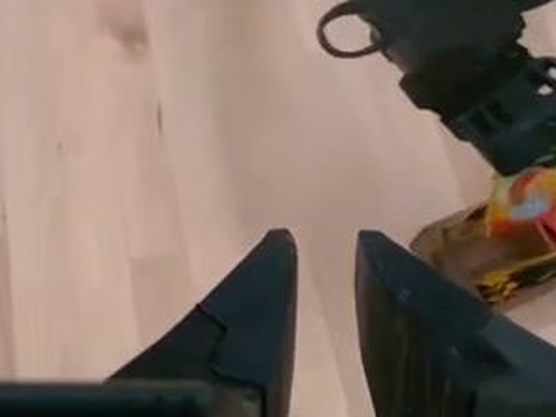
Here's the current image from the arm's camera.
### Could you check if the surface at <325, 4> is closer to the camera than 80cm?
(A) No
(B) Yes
B

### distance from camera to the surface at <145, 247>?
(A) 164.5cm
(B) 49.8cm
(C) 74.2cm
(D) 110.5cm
B

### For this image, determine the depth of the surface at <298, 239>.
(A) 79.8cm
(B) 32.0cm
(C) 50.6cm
C

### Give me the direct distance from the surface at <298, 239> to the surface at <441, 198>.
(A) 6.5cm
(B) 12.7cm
B

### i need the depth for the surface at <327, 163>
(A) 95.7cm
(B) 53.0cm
B

